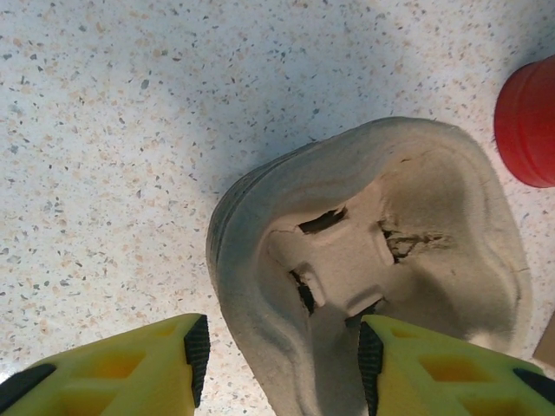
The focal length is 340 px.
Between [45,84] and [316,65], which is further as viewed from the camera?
[316,65]

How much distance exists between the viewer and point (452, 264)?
13.9 cm

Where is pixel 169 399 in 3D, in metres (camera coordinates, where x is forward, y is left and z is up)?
(0.066, 0.021, -0.038)

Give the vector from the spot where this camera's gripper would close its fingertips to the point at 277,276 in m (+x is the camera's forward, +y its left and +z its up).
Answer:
(0.032, 0.001, 0.009)

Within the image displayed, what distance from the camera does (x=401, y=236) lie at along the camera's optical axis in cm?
15.1

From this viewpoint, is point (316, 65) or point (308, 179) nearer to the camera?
point (308, 179)

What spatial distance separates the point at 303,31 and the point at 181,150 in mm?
99

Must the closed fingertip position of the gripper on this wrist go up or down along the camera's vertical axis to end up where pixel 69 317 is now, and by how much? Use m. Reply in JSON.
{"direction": "down", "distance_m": 0.022}

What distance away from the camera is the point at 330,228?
0.472 ft

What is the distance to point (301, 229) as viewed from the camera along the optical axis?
0.14 m

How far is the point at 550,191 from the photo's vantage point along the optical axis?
0.25 m

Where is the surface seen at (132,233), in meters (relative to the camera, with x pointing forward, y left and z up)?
(0.177, 0.076, -0.014)

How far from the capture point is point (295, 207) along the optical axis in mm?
105

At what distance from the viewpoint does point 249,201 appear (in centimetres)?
9.6

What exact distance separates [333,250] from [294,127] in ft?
0.27

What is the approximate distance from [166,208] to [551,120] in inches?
9.03

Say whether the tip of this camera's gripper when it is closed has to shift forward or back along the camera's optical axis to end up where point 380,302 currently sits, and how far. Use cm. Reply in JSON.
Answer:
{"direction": "forward", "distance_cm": 6.1}

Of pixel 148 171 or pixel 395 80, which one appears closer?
pixel 148 171

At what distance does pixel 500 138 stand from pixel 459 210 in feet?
0.47

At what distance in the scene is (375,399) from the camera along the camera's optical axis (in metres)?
0.08

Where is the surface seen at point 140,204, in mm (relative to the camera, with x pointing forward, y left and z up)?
(177, 72, 2)

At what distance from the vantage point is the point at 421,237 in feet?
0.47

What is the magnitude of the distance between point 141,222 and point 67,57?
8.9 cm

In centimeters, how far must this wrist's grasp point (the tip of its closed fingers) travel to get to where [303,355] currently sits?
2.3

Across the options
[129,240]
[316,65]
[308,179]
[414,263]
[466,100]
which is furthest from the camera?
[466,100]

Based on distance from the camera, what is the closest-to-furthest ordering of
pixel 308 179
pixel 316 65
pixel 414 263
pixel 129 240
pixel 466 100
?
pixel 308 179
pixel 414 263
pixel 129 240
pixel 316 65
pixel 466 100
